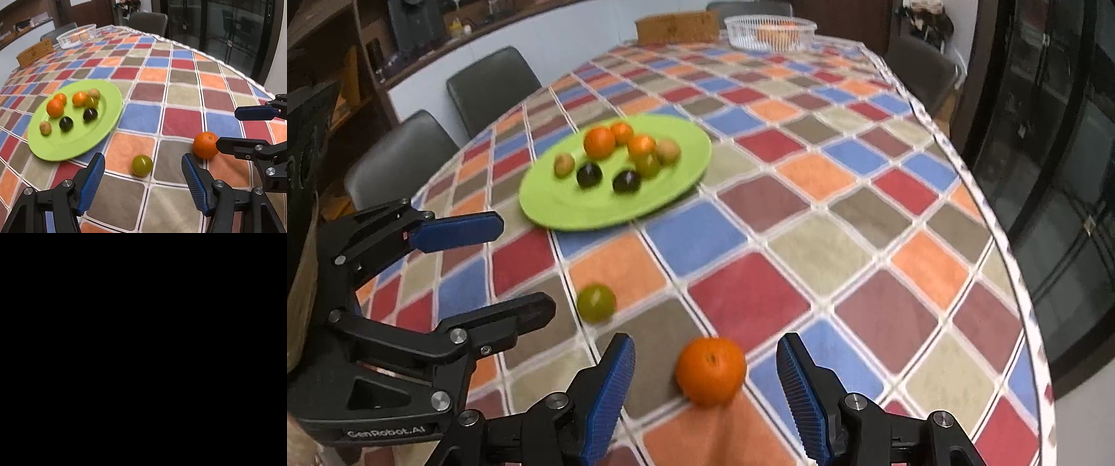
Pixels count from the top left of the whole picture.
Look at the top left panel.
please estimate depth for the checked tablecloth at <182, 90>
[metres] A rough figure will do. 0.31 metres.
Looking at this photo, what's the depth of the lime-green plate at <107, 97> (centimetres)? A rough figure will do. 29 centimetres.
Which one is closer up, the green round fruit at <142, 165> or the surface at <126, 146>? The green round fruit at <142, 165>.
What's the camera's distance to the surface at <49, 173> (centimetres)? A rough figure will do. 19 centimetres.
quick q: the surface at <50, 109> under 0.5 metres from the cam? Yes.
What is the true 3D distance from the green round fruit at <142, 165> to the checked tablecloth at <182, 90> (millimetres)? 199 millimetres.
